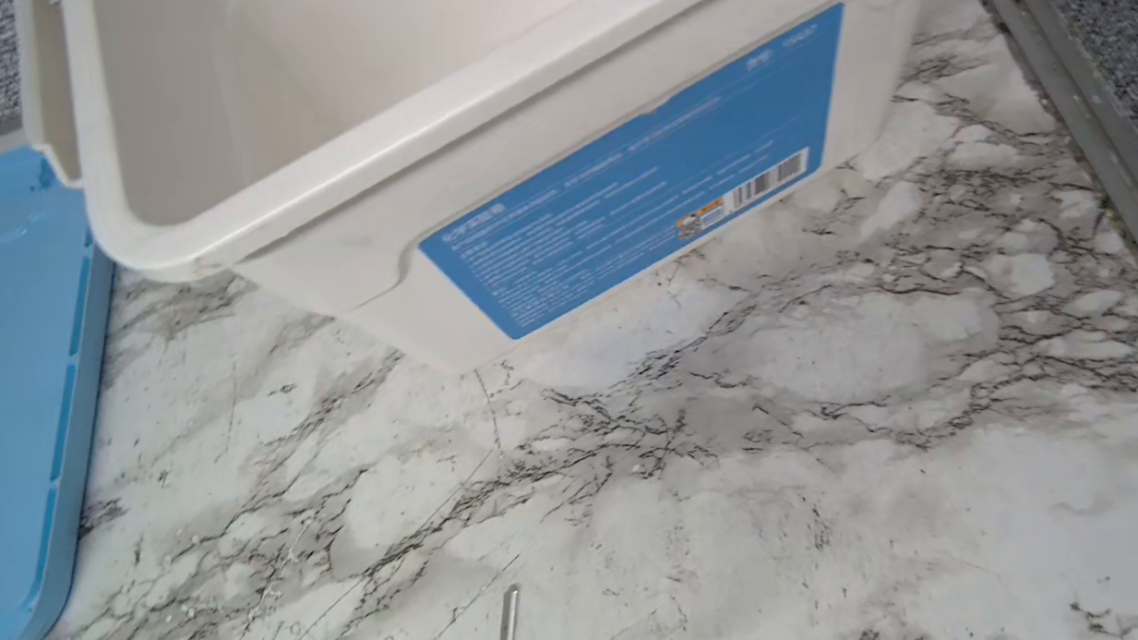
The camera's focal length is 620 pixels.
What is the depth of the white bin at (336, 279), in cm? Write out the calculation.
True size ≈ 33.8 cm
Edges: (23, 113), (885, 113)
Size in pixels = 885 − 23 = 862 px
Depth = focal length × true size / size in pixels = 620 × 33.8 / 862 = 24.3 cm
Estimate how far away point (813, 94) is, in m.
0.267
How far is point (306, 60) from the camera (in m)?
0.334
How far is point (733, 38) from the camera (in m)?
0.216
